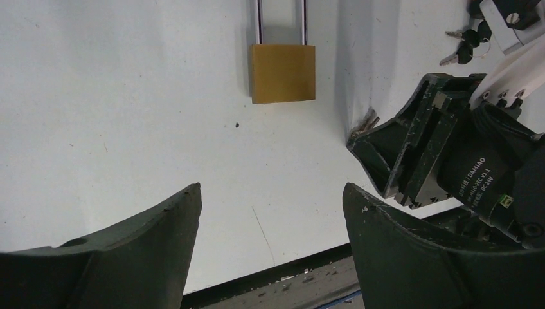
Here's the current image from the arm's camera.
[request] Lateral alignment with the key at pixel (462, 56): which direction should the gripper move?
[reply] Right.
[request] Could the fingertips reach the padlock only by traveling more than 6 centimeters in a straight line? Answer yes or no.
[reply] Yes.
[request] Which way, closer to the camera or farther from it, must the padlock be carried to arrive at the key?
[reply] Farther.
